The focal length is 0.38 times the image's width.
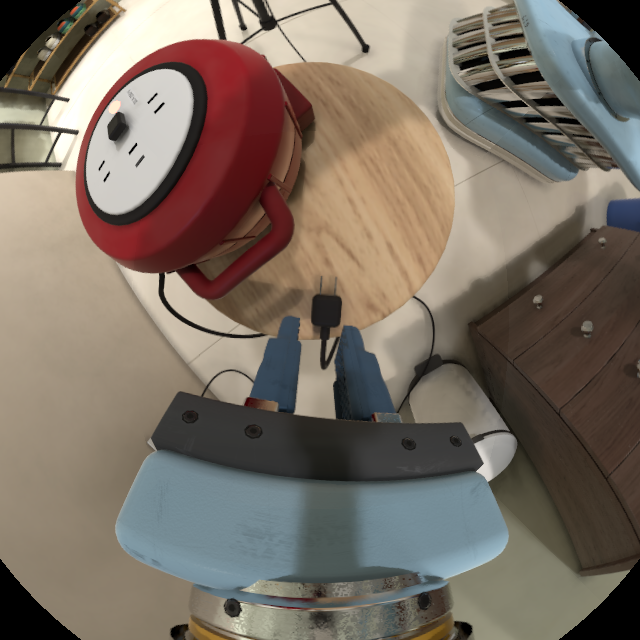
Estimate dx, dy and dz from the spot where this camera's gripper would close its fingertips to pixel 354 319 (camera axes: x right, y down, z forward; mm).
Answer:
(34, -13, 73)

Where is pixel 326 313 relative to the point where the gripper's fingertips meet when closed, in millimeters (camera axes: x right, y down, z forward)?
(7, -18, 50)

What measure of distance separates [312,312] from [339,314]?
23mm

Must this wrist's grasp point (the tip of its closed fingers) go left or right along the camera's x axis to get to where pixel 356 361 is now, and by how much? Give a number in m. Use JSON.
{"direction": "right", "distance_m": 0.019}

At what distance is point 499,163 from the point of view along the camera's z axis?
0.477m

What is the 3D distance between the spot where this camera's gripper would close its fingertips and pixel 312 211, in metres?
0.116

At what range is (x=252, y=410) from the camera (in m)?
0.062

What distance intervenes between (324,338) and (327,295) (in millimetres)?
38

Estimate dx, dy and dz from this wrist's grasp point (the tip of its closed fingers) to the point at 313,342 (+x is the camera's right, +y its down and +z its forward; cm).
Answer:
(-1.9, 5.7, 59.1)

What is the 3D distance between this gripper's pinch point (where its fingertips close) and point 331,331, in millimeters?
80

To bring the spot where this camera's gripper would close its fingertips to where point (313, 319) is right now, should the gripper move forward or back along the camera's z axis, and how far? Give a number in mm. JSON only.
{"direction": "forward", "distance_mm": 52}

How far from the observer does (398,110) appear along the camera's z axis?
0.149 meters

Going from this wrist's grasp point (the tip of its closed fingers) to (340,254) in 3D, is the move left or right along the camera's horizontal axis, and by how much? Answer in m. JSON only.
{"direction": "right", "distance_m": 0.019}

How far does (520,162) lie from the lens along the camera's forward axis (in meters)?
0.416

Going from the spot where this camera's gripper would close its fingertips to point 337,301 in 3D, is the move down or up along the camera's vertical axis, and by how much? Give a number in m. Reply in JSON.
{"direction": "up", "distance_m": 0.028}

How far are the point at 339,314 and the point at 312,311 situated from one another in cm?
2.3

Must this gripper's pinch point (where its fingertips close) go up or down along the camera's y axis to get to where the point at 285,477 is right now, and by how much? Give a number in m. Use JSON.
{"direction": "down", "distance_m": 0.024}

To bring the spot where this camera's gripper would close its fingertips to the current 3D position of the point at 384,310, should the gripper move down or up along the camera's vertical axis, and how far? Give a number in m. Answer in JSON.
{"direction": "up", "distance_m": 0.022}

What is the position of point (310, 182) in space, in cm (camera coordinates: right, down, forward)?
(-0.8, -11.9, 18.6)

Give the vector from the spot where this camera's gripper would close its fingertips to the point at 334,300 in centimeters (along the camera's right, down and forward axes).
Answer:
(1.3, -2.9, 4.7)
